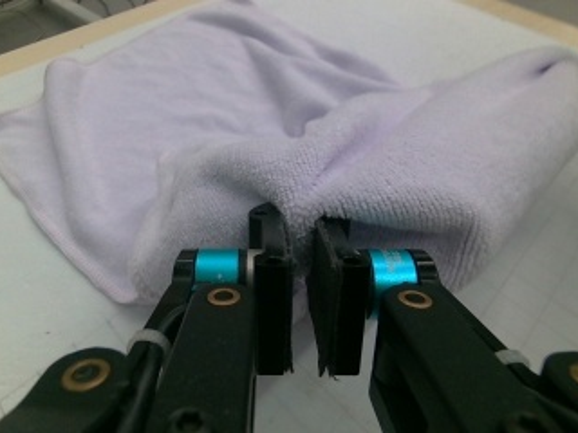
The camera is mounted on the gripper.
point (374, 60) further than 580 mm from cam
No
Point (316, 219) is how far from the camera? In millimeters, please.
Maybe 103 mm.
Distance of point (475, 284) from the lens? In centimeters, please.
Close to 24.6 cm.
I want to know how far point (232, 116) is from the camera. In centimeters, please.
I'd say 32.1 cm.
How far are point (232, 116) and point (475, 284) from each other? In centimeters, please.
It comes to 21.5 cm.
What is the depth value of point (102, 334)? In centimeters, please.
The depth is 19.8 cm.
